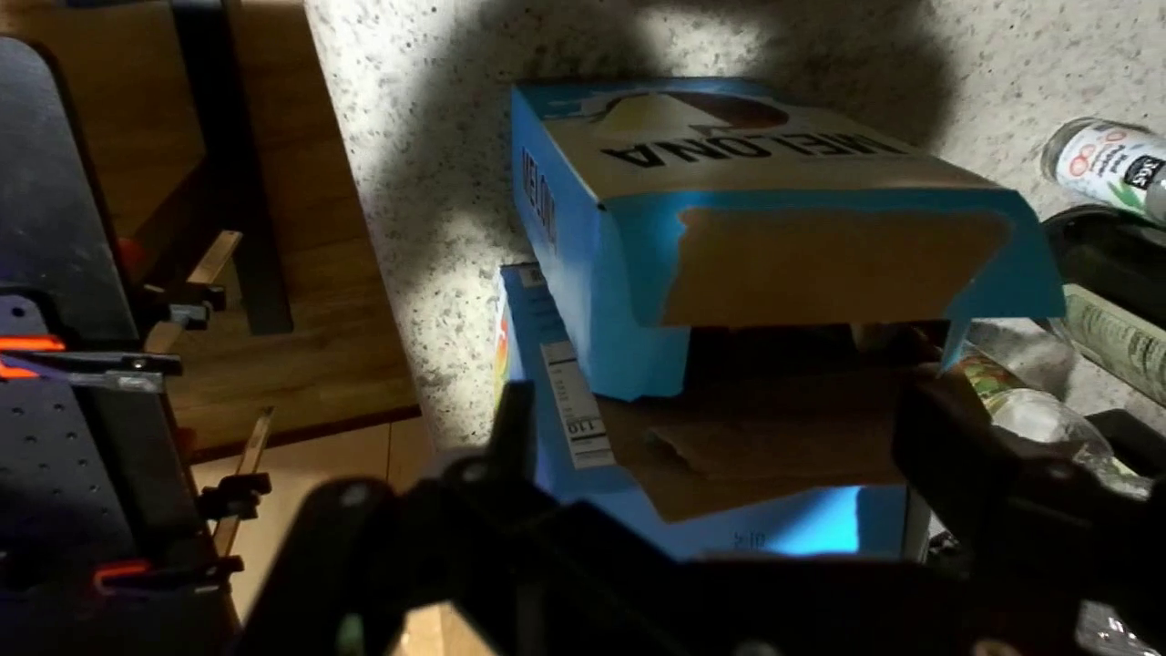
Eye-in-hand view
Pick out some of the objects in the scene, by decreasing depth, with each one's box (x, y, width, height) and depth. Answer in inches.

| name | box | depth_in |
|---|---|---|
| black orange clamp | [92, 556, 151, 40] | 21.8 |
| dark glass bottle | [1043, 206, 123, 199] | 17.7 |
| black orange clamp | [0, 335, 181, 59] | 17.5 |
| clear plastic bottle | [956, 343, 196, 156] | 16.3 |
| clear plastic bottle | [1041, 118, 125, 108] | 16.2 |
| blue cardboard box | [495, 265, 423, 294] | 9.8 |
| blue cardboard box | [512, 78, 552, 322] | 7.0 |

